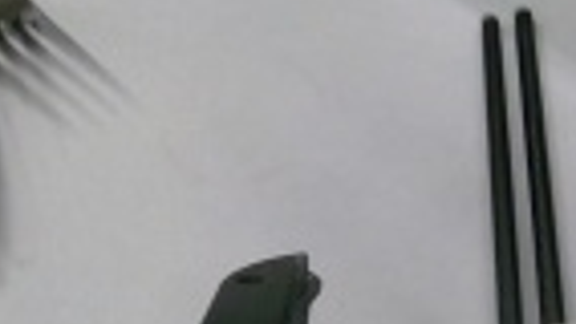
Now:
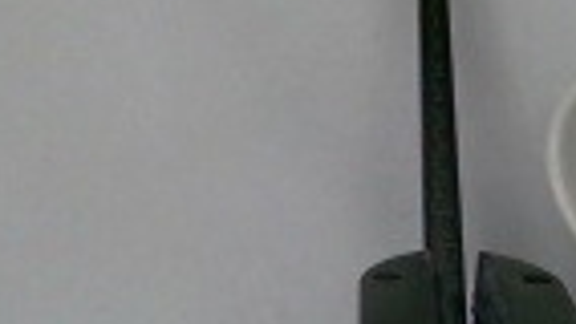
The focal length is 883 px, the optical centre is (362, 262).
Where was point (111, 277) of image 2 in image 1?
out of view
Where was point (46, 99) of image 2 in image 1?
out of view
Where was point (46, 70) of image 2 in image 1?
out of view
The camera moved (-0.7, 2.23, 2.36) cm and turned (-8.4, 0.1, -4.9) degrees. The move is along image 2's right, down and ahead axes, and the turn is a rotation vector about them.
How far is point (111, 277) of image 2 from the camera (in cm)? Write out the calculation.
In image 1: out of view, so can't triangulate
Depth by eye: about 14.1 cm
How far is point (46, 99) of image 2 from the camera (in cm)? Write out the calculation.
In image 1: out of view, so can't triangulate
Depth by eye: about 15.5 cm
